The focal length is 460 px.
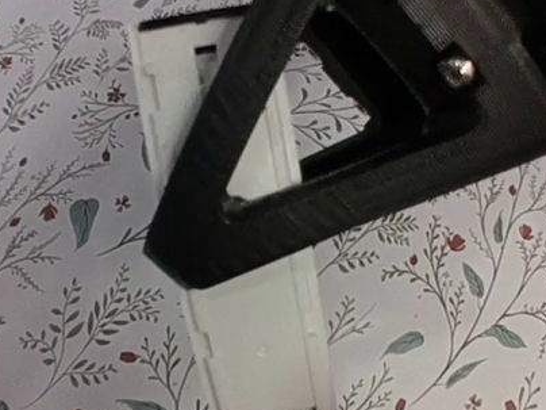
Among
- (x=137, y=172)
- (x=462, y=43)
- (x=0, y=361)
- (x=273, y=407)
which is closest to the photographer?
(x=462, y=43)

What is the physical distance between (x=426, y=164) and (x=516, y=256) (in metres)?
0.236

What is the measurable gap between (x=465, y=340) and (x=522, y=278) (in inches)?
2.39

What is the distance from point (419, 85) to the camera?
0.080m

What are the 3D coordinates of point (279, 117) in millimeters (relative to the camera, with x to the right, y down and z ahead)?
(1, -16, 85)

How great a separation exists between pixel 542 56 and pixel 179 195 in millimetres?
70

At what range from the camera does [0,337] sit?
231 millimetres

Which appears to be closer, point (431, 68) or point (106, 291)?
point (431, 68)

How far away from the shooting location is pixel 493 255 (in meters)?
0.270

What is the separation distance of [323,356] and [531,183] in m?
0.271

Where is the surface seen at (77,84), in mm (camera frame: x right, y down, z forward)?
(-145, -89, 313)

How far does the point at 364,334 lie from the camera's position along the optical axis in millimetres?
246

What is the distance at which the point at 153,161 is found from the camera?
3.33 inches

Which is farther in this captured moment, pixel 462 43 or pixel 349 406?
pixel 349 406

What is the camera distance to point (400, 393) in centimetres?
23.1

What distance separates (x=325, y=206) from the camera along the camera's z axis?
8.2 centimetres

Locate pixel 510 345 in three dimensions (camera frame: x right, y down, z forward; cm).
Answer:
(14.3, 8.5, 24.4)

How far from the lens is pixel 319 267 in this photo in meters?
0.262

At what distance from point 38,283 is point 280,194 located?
0.220 meters

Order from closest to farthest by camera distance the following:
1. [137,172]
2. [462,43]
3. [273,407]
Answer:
[462,43] → [273,407] → [137,172]

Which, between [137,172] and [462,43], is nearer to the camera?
[462,43]

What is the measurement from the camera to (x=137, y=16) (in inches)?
13.66
